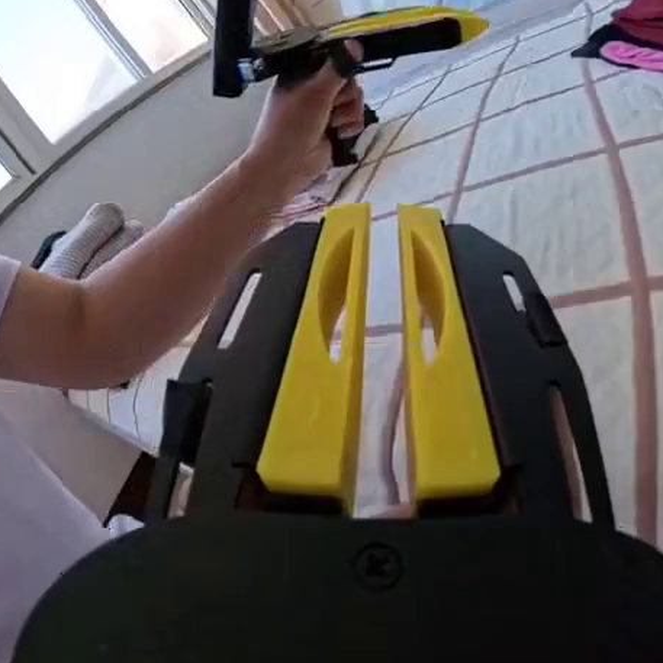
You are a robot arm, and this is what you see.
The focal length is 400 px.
Prompt: What's farther from the viewpoint: the spot at pixel (x=129, y=131) or the spot at pixel (x=338, y=13)?
Response: the spot at pixel (x=338, y=13)

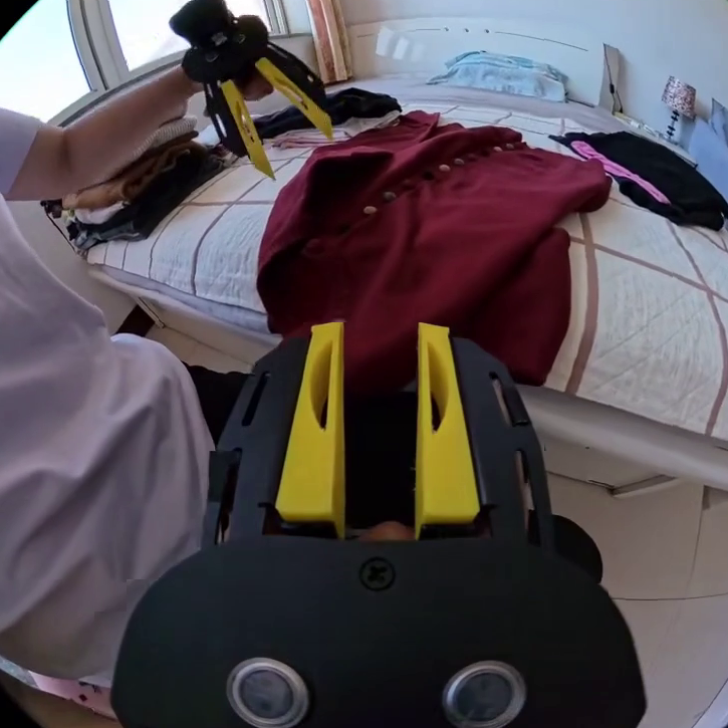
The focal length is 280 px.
Prompt: What's farther from the viewpoint: the spot at pixel (x=315, y=135) or the spot at pixel (x=583, y=386)?
Response: the spot at pixel (x=315, y=135)

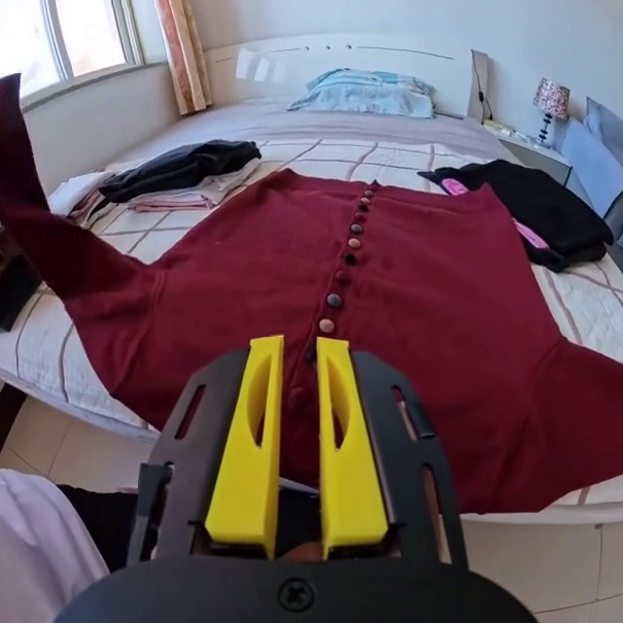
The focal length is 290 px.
Prompt: What's farther from the viewpoint: the spot at pixel (x=426, y=220) or the spot at pixel (x=179, y=183)?
Response: the spot at pixel (x=179, y=183)

